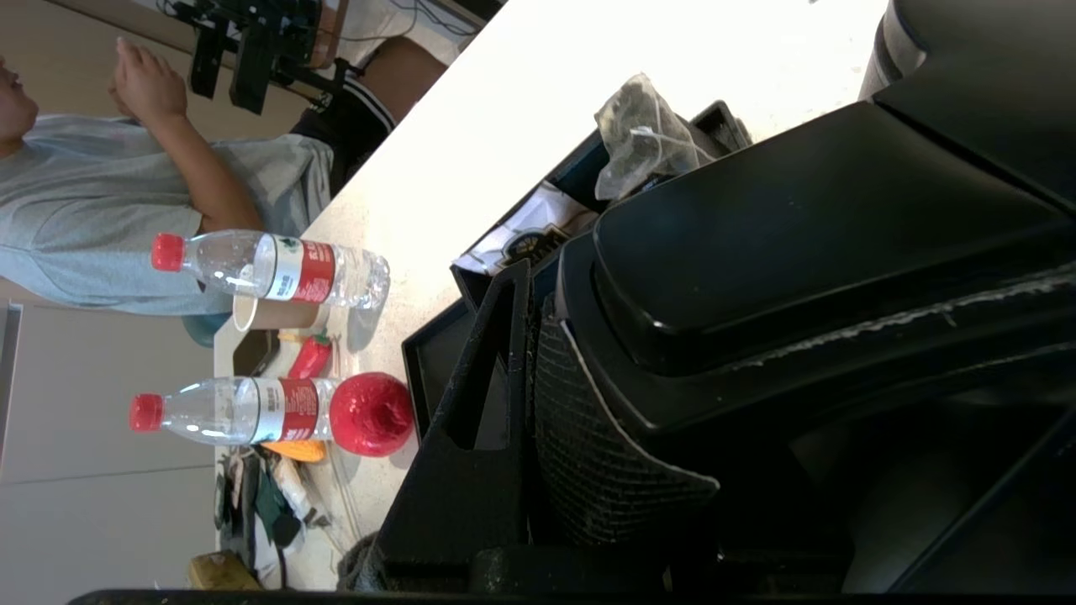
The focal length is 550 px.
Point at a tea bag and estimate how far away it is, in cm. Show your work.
Pixel: (643, 134)
Edge pixels: (595, 197), (676, 114)
Size in the image = √((676 − 595)² + (197 − 114)²) = 116 px
Physical size ≈ 5.1 cm
Depth = focal length × physical size / size in the image = 550 × 5.1 / 116 = 24.2 cm
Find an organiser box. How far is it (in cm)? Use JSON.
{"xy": [538, 242], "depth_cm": 32.4}
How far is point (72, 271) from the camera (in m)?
0.823
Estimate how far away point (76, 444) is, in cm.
160.6
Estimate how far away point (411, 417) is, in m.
0.508
